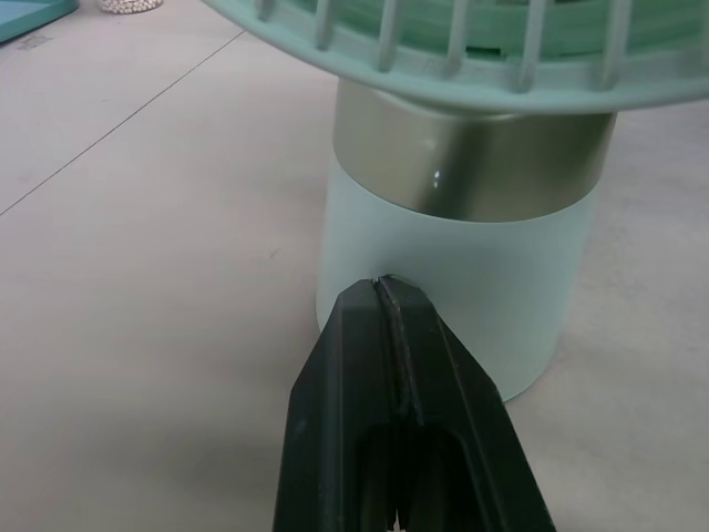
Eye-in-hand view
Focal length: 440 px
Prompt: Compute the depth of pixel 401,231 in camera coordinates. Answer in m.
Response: roughly 0.095 m

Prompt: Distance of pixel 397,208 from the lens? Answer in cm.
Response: roughly 9.3 cm

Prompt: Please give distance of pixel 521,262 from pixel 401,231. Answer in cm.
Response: roughly 2.8 cm

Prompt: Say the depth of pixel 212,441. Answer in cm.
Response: roughly 11.4 cm

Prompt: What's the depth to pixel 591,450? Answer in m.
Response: roughly 0.114 m

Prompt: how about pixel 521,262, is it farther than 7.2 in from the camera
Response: no

